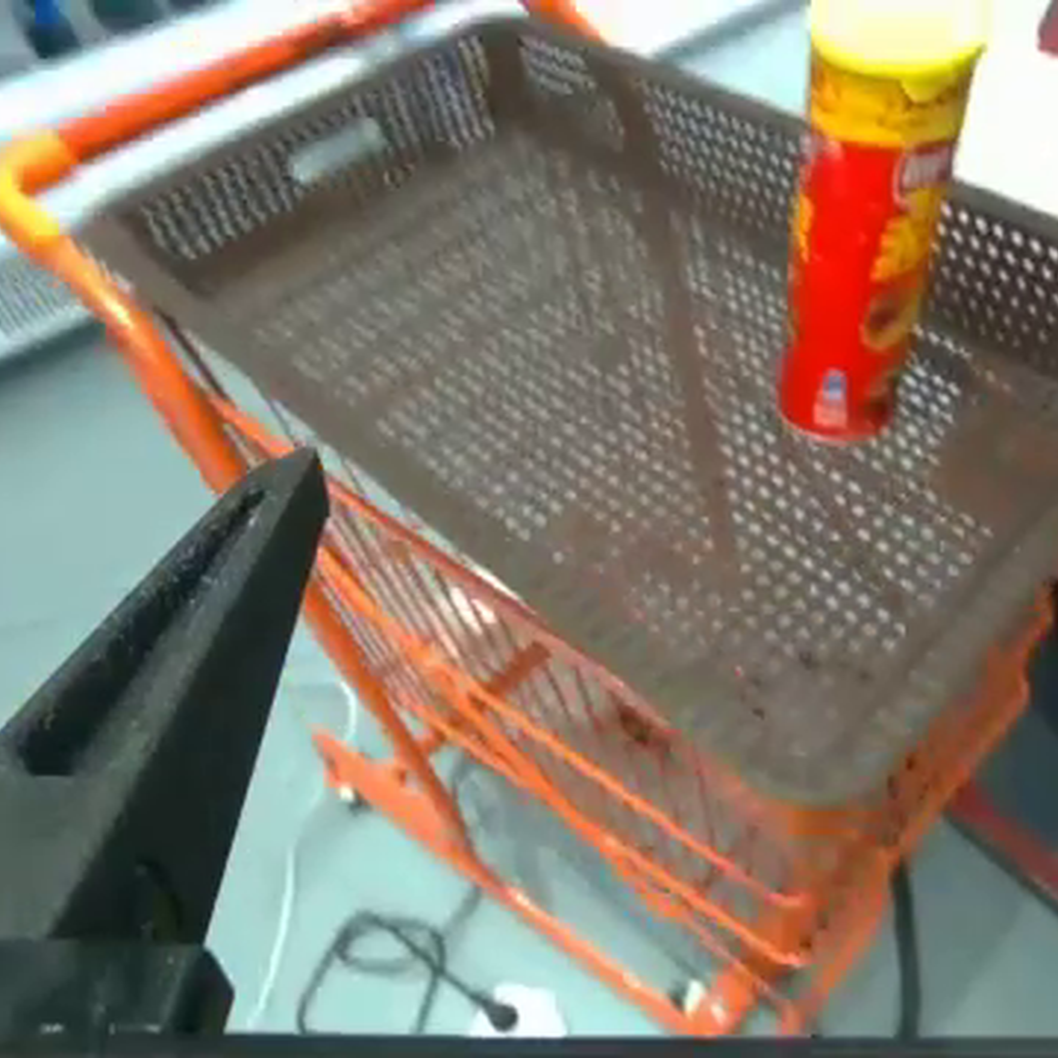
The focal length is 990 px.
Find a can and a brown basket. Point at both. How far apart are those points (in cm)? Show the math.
Can: at (894, 45), depth ≈ 37.1 cm
Brown basket: at (468, 254), depth ≈ 62.4 cm
Gap across the image ≈ 19.9 cm
Depth gap = 62.4 - 37.1 = 25.3 cm
Total distance = √(gap across the image² + depth gap²) = √(19.9² + 25.3²) = 32.2 cm
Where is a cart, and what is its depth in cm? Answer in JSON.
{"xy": [703, 615], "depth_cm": 48.0}
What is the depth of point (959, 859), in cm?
111.1
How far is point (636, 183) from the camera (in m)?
0.65
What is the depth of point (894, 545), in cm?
49.1
